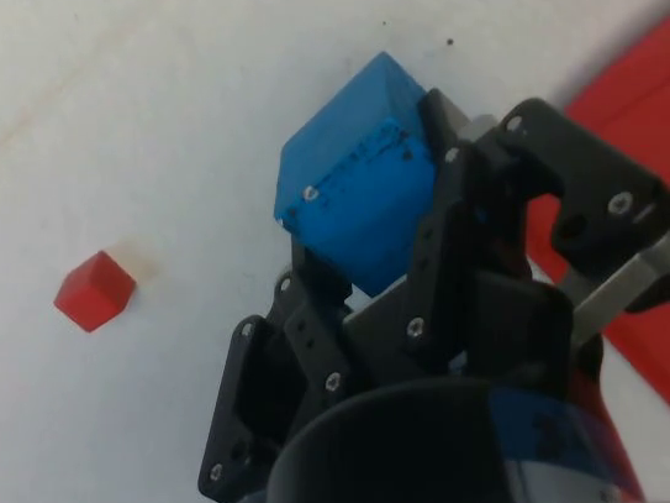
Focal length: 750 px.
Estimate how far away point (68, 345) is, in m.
0.482
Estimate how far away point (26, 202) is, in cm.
42.1
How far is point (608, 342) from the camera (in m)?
0.436
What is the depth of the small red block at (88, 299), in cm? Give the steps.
Actual size ≈ 4.0 cm
Endpoints: (71, 318), (119, 267)
Size in pixels = √((119 - 71)² + (318 - 267)²) = 70 px
Distance from the camera = focal length · actual size / size in pixels = 750 · 4.0 / 70 = 42.9 cm
